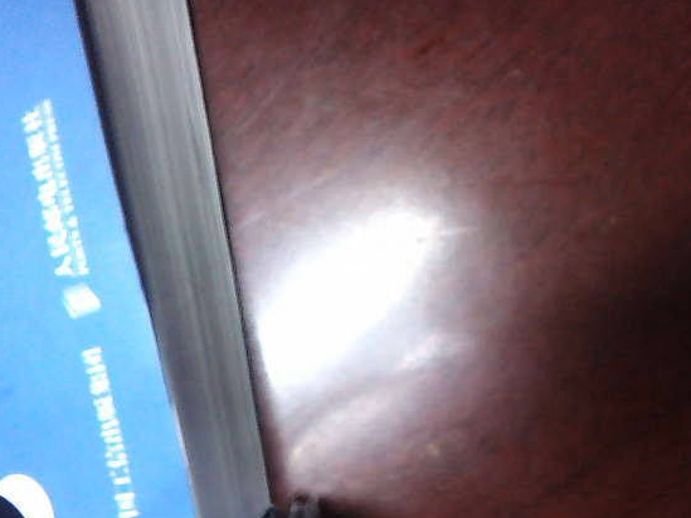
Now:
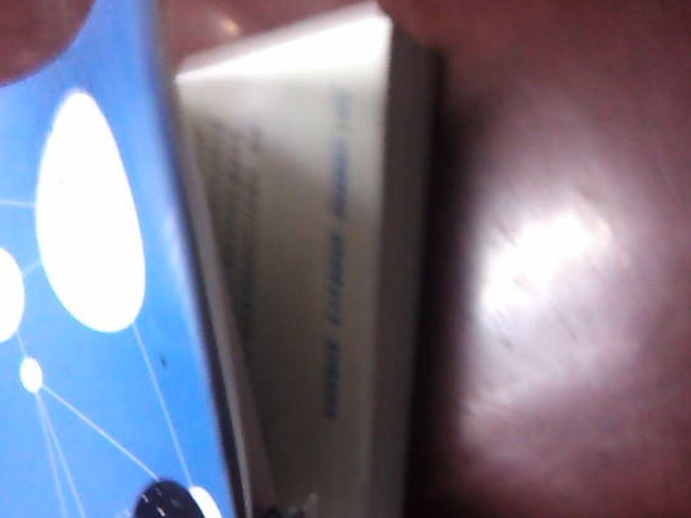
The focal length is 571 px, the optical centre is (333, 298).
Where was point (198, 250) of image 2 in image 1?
out of view
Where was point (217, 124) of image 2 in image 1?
out of view
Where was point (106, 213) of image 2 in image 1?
out of view
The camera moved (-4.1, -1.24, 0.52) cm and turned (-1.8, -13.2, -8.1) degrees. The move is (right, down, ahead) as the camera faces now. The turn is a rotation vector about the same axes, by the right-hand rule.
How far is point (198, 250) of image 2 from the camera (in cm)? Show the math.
Same point in image 1: out of view, so can't triangulate
Estimated depth ≈ 10.3 cm
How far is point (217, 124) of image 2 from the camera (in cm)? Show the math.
Same point in image 1: out of view, so can't triangulate
Estimated depth ≈ 14.1 cm
